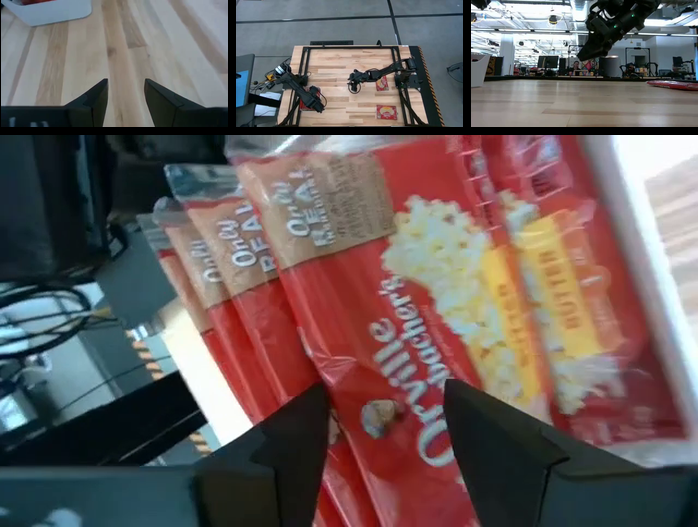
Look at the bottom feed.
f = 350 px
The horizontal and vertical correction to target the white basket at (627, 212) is 11.2 cm to the right and 5.3 cm up.
